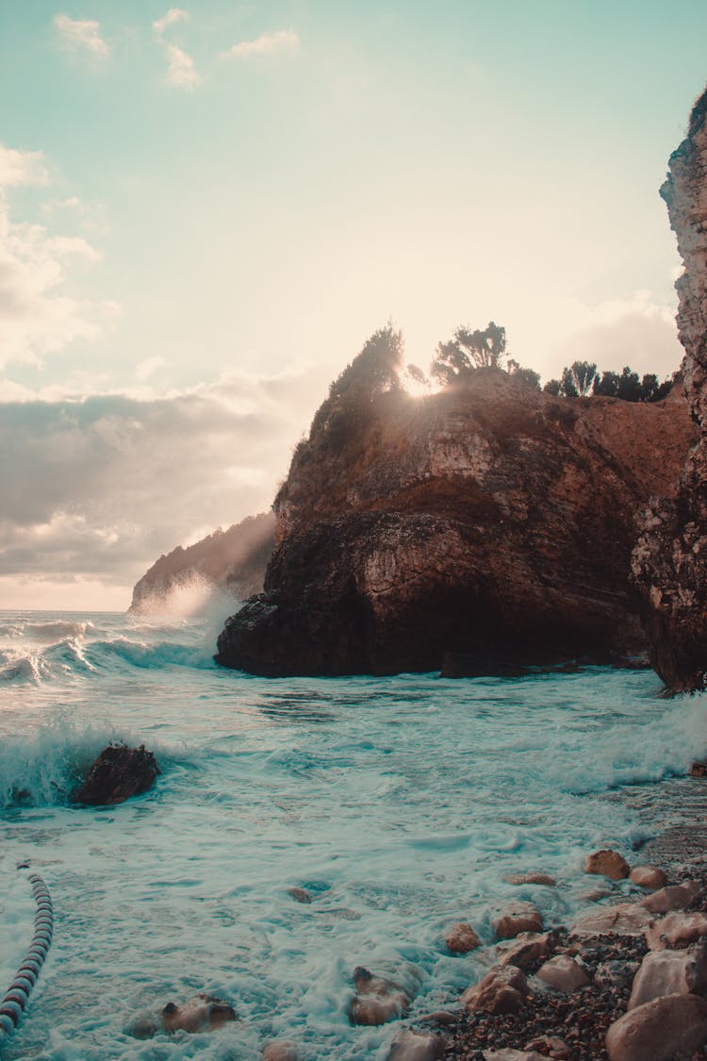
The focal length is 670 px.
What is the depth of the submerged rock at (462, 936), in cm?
391.0
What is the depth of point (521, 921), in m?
4.074
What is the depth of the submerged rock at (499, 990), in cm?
327.0
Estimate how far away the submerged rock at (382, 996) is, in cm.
335.2
